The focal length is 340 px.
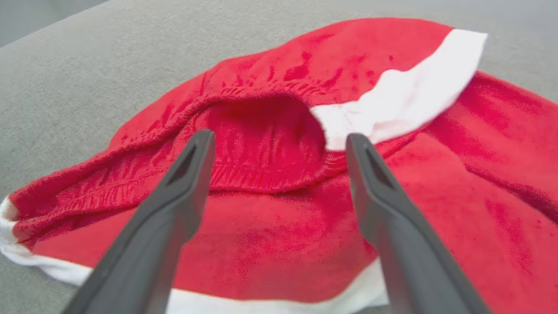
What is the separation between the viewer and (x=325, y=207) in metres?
0.149

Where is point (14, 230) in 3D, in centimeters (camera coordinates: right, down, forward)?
(-13.4, 3.7, 17.1)

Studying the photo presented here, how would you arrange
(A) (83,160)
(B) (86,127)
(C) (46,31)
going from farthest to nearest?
(C) (46,31) > (B) (86,127) > (A) (83,160)

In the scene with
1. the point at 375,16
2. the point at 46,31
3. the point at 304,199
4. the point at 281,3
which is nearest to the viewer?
the point at 304,199

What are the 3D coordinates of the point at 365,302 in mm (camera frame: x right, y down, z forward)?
(34, 57, 136)

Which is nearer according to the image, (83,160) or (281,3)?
(83,160)

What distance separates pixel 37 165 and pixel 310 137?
0.200 m

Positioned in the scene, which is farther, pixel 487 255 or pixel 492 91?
pixel 492 91

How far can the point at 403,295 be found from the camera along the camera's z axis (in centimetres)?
6.8

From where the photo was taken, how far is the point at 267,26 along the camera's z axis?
1.077 feet

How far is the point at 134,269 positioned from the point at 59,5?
199.2cm

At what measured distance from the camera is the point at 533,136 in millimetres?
170

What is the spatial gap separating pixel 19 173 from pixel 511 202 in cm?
29.5

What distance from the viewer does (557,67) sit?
0.775 feet

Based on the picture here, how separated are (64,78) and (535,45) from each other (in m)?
0.424

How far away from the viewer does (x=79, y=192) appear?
190 millimetres

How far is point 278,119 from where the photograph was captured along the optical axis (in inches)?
6.85

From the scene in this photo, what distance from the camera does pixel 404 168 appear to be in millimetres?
143

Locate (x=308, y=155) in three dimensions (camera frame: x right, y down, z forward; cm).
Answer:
(1.4, -0.1, 16.1)

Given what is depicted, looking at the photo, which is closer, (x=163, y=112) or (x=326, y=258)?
(x=326, y=258)

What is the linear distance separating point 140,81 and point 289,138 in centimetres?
17.6

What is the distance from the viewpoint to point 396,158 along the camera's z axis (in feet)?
0.483

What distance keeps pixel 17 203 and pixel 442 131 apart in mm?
229
